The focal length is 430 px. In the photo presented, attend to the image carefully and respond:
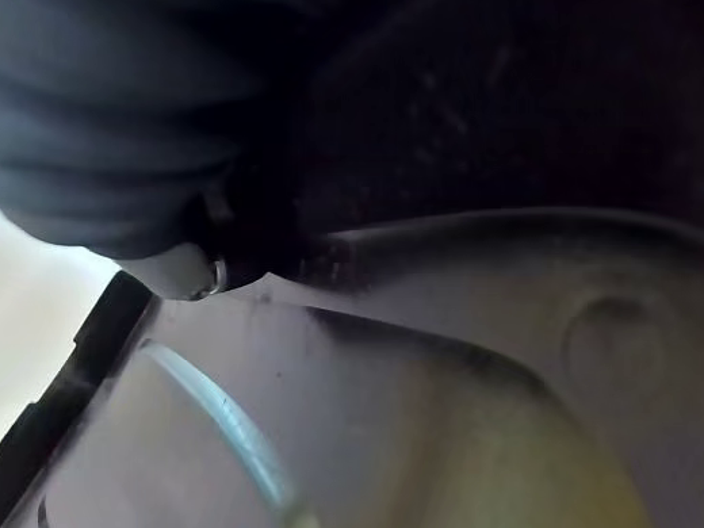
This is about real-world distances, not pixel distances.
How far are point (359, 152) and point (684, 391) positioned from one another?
82mm

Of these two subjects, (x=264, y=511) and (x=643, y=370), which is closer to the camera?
(x=643, y=370)

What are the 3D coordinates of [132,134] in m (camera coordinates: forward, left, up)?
(0.069, 0.035, 0.021)

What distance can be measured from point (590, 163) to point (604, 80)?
1.6 centimetres

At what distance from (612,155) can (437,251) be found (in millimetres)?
40

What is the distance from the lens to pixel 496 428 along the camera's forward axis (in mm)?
86

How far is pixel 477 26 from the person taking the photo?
8.2cm

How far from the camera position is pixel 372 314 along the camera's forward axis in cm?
11.0

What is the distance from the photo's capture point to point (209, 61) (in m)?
0.07

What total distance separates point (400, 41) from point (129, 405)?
0.533ft

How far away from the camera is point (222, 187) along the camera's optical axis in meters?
0.10

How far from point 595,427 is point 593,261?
0.03 m

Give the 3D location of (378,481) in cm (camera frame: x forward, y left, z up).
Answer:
(9.6, -0.6, -4.9)

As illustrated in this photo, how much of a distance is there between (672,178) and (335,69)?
66 millimetres

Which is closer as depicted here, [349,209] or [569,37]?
[569,37]

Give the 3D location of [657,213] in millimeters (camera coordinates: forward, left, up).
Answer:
(78, -55, 9)

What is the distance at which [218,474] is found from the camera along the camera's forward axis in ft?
0.41

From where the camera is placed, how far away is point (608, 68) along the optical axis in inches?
3.24

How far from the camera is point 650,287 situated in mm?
78

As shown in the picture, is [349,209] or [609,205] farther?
[349,209]

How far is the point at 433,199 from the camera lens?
10.6 cm
